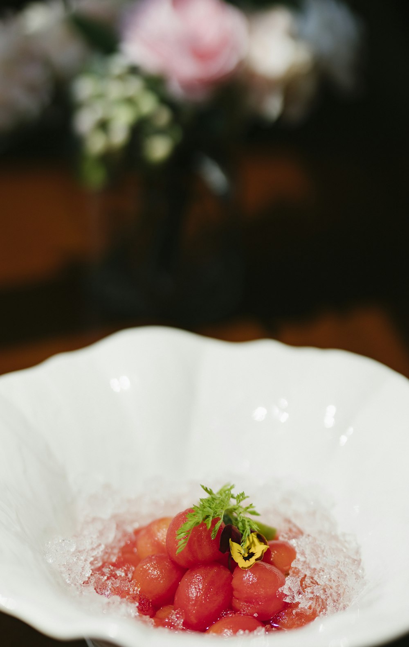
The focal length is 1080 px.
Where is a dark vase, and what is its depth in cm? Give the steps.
Position in the image: (176, 250)
Edge pixels: (141, 318), (219, 164)
Size in pixels = sqrt((219 - 141)^2 + (318 - 164)^2) = 173 px
True size ≈ 12.9 cm
Depth = focal length * true size / size in pixels = 1080 * 12.9 / 173 = 80.5 cm
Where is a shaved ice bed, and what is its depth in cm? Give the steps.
Position in the image: (227, 589)
Edge pixels: (46, 555), (361, 571)
Size in pixels = sqrt((361 - 46)^2 + (571 - 555)^2) = 315 px
True size ≈ 12.8 cm
Depth = focal length * true size / size in pixels = 1080 * 12.8 / 315 = 43.9 cm
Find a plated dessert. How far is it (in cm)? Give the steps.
Position in the image: (219, 571)
Edge pixels: (93, 565), (362, 579)
Size in pixels = sqrt((362 - 93)^2 + (579 - 565)^2) = 269 px
True size ≈ 10.7 cm
Depth = focal length * true size / size in pixels = 1080 * 10.7 / 269 = 43.0 cm
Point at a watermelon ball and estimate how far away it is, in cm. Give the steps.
Position in the image: (203, 595)
Edge pixels: (187, 628), (219, 563)
Size in pixels = sqrt((219 - 187)^2 + (628 - 563)^2) = 72 px
True size ≈ 2.8 cm
Depth = focal length * true size / size in pixels = 1080 * 2.8 / 72 = 42.0 cm
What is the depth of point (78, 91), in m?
0.724
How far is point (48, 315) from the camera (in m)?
0.820
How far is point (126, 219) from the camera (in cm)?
80.3
